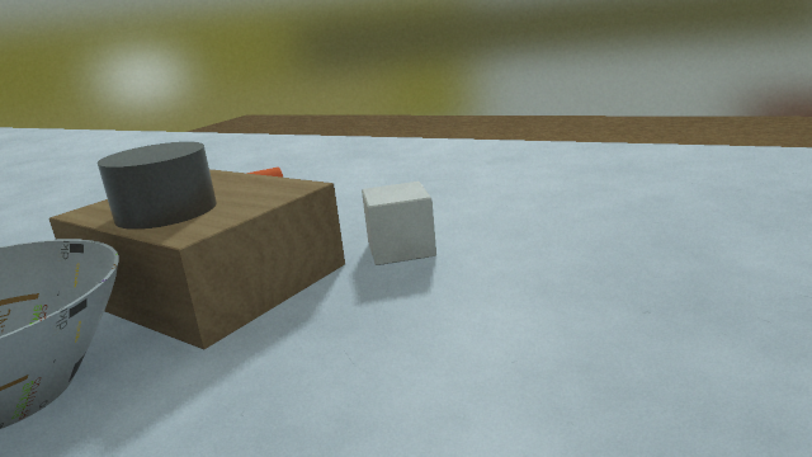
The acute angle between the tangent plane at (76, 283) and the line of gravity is 32 degrees.
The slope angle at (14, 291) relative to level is 58 degrees.
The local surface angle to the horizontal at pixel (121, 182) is 90 degrees.
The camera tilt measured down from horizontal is 21 degrees.
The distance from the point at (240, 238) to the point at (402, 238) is 0.09 m.
